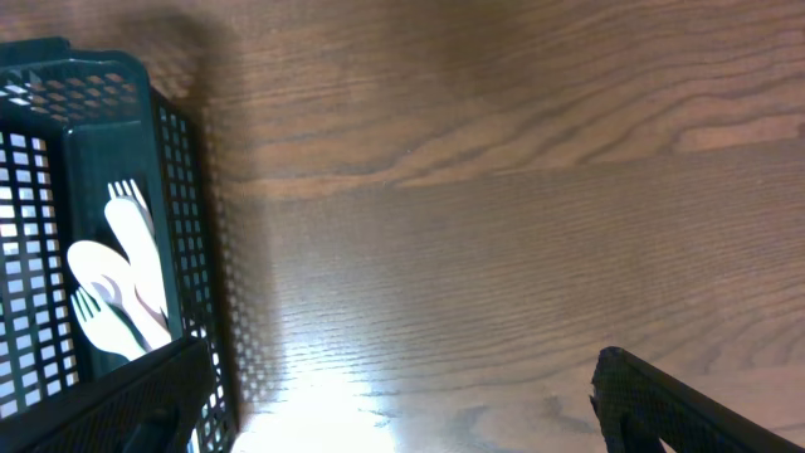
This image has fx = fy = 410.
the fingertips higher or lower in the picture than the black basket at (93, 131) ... lower
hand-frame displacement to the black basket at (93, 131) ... left by 23.6 cm, up by 0.7 cm, forward by 23.9 cm
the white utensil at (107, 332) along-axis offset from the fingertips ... 15.6 cm
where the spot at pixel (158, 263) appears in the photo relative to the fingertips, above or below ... above
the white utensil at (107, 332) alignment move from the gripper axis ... left by 20.8 cm, down by 11.8 cm
